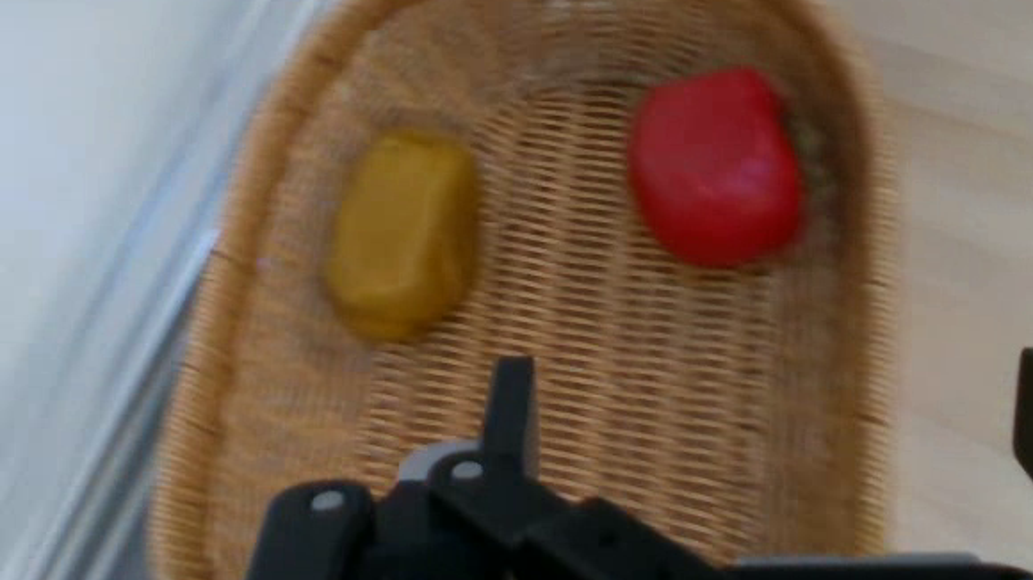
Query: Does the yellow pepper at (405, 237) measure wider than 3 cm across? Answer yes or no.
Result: yes
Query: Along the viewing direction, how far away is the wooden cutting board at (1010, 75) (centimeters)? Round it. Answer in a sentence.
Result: The estimated depth of the wooden cutting board at (1010, 75) from the camera is 44 cm.
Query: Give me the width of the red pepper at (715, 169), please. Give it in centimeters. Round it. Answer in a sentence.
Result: In reality, the red pepper at (715, 169) is 6 cm wide.
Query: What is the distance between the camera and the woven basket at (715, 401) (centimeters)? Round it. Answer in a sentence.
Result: The z-distance from the camera to the woven basket at (715, 401) is 42 cm.
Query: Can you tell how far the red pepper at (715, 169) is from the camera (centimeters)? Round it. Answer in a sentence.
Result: The red pepper at (715, 169) is at a depth of 39 cm.
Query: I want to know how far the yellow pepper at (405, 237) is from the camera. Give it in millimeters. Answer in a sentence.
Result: The yellow pepper at (405, 237) has a depth from the camera of 434 mm.
